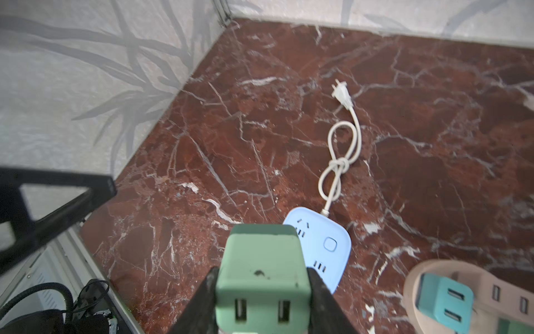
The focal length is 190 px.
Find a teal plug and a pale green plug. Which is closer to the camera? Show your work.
Teal plug: at (445, 298), depth ≈ 18.1 cm
Pale green plug: at (262, 288), depth ≈ 7.7 cm
Comparison: 7.7 < 18.1
Answer: pale green plug
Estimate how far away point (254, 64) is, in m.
0.48
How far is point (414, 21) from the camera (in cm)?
39.1
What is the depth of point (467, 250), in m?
0.24
